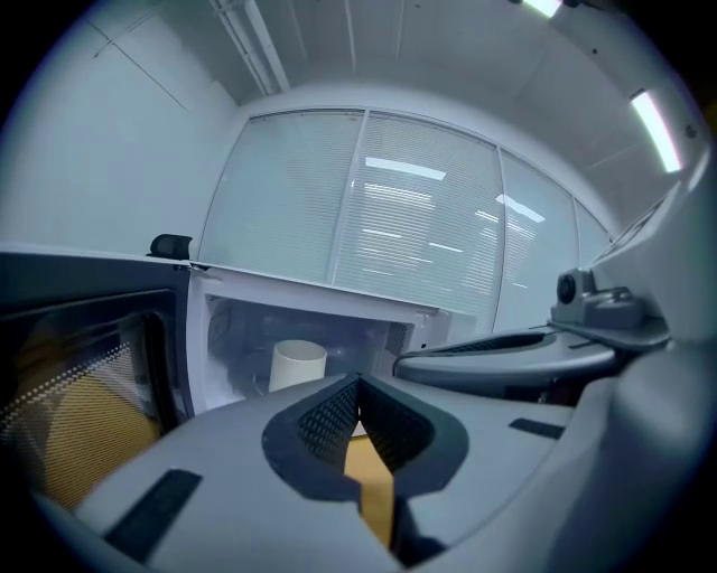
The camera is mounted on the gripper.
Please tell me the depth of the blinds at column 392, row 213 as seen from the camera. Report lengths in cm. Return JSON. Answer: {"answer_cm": 101}
